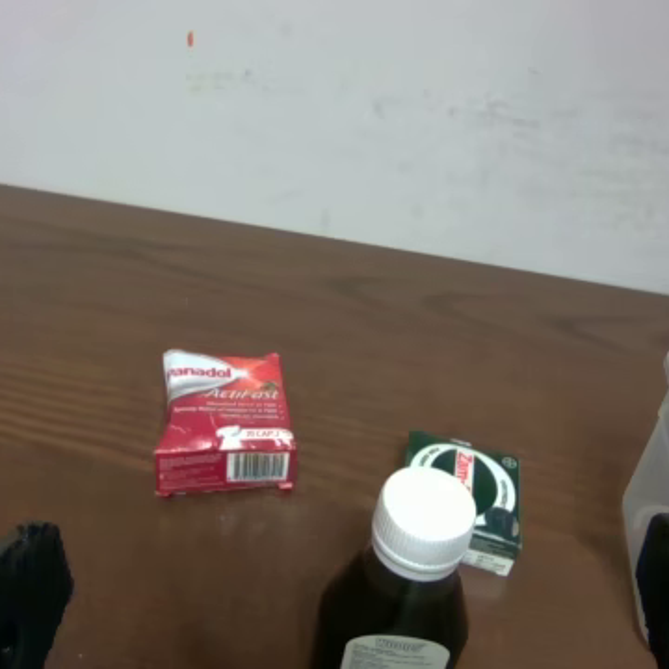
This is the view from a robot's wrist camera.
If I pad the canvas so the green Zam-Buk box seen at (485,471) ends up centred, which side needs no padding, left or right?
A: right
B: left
B
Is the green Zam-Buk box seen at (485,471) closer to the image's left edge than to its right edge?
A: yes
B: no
B
